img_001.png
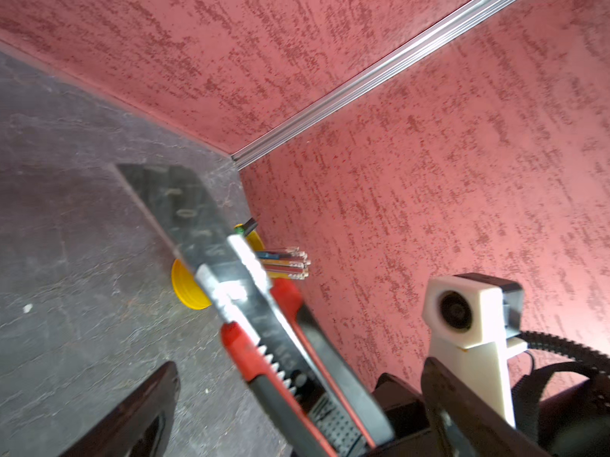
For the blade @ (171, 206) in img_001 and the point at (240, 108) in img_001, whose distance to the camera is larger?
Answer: The point at (240, 108) in img_001.
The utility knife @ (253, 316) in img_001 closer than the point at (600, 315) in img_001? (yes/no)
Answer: Yes.
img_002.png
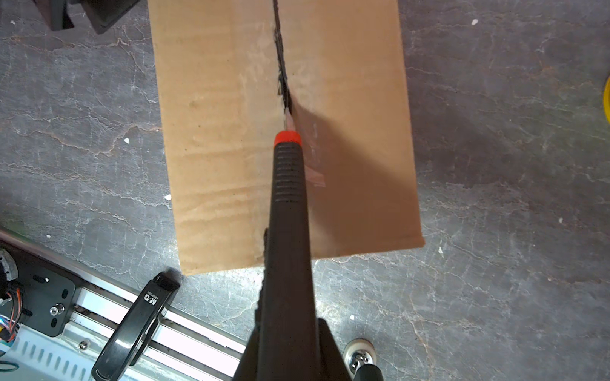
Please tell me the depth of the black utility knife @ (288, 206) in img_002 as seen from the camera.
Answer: Around 8.3 cm.
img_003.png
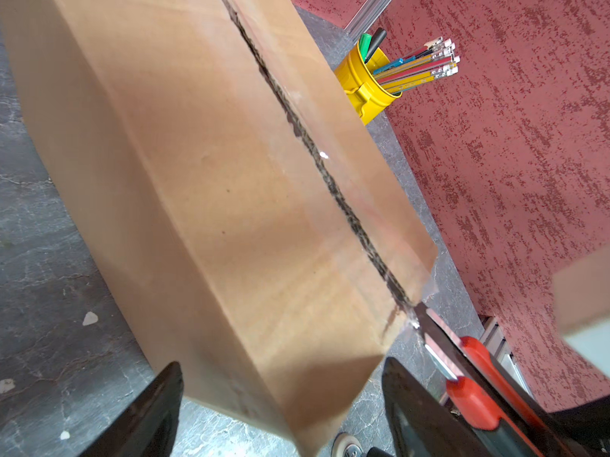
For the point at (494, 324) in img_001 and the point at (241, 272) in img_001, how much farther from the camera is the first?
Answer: Around 5.1 cm.
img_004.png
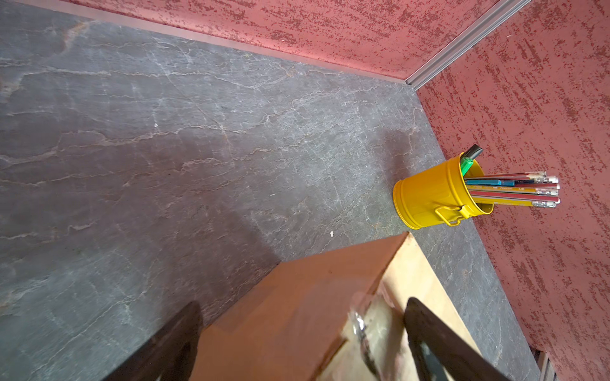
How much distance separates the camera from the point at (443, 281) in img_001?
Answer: Around 15.0 cm.
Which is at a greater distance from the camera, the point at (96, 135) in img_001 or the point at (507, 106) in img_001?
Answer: The point at (507, 106) in img_001.
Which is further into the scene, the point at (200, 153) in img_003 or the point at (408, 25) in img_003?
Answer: The point at (408, 25) in img_003.
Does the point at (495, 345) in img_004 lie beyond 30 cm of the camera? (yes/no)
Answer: Yes.
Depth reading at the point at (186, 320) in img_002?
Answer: Around 29.4 cm.
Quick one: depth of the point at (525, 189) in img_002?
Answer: Around 31.1 cm.
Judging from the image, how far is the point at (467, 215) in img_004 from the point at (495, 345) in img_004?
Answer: Around 30.6 cm.
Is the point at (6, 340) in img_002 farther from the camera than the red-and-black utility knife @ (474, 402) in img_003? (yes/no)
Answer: Yes.
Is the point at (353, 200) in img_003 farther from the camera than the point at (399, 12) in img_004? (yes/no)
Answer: No.
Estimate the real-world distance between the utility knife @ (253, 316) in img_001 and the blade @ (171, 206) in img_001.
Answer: Around 4.1 cm.
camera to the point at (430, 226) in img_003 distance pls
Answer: Around 55.3 cm.
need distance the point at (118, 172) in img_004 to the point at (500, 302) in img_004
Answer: Around 72.5 cm.
